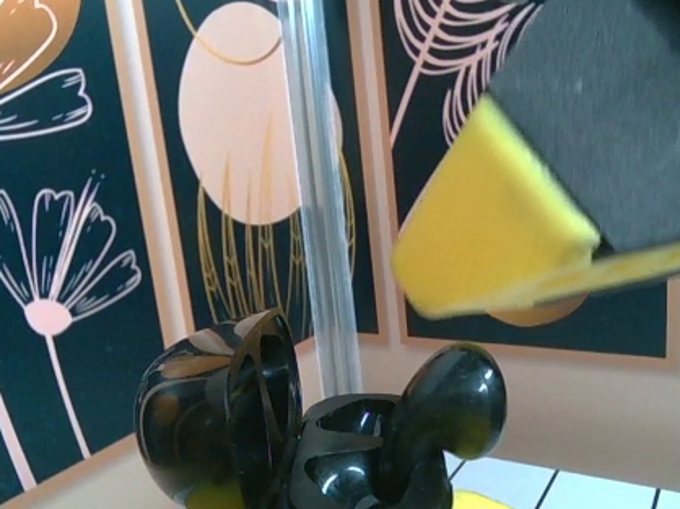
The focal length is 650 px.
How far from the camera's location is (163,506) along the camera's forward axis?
0.64 m

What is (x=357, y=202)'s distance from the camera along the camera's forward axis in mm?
834

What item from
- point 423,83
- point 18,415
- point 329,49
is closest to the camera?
point 18,415

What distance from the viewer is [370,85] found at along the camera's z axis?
78.9 cm

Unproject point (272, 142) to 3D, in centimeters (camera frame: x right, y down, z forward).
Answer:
(-8.1, -13.4, 78.9)

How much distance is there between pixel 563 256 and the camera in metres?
0.11

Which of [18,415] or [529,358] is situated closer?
[18,415]

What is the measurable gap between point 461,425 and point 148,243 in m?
0.59

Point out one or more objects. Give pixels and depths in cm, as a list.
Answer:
- open black charging case [361, 495]: 7.8 cm

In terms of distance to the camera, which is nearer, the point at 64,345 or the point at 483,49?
the point at 64,345

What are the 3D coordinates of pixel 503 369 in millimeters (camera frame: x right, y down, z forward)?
(198, 140, 767)

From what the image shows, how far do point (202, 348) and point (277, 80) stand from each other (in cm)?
75.3

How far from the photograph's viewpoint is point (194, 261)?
68.4 cm

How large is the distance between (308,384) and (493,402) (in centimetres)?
79.1

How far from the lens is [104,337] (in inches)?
23.22

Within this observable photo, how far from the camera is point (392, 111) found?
0.78m

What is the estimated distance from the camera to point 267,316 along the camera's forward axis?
0.10m

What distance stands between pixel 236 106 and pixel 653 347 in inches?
20.67
